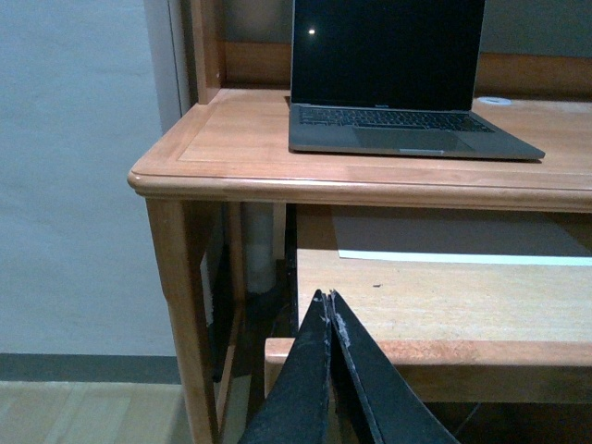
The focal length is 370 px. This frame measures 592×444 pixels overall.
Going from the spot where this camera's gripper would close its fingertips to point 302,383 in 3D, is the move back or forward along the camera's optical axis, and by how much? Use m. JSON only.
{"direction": "back", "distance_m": 0.034}

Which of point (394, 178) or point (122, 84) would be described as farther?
point (122, 84)

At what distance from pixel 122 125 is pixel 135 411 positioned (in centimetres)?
69.3

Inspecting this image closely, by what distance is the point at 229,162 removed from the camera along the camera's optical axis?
0.384m

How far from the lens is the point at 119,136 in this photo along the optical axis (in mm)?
616

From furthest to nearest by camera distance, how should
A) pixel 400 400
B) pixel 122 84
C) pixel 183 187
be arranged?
pixel 122 84, pixel 183 187, pixel 400 400

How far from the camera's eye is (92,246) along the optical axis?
72.5 centimetres

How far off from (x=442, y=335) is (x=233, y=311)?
869mm

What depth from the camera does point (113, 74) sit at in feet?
1.861

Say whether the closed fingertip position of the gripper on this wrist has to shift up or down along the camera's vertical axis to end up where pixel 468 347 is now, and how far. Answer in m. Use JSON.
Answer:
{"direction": "down", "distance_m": 0.064}

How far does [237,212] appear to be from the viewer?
924 mm

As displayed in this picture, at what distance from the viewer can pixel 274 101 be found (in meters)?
0.642

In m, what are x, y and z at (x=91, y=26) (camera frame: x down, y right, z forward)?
(-0.293, -0.298, 0.533)

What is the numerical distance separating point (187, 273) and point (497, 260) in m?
0.339

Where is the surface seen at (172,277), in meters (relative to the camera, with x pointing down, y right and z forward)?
(0.057, -0.140, 0.421)

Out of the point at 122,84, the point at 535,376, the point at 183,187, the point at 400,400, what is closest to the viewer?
the point at 400,400

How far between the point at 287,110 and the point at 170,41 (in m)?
0.230

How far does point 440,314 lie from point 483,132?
0.983 ft

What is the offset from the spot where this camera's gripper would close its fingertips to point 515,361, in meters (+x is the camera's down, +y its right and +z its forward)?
(0.071, 0.143, 0.151)

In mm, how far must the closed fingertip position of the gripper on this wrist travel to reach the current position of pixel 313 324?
19

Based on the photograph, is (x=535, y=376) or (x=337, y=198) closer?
(x=535, y=376)

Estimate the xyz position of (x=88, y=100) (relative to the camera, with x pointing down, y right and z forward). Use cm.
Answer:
(-20.3, -33.1, 58.5)

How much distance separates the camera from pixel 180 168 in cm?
36.3

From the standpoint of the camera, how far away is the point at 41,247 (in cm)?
72.3

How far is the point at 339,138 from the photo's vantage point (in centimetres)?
44.4

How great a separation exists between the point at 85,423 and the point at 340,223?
841mm

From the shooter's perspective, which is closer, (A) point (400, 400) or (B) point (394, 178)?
(A) point (400, 400)
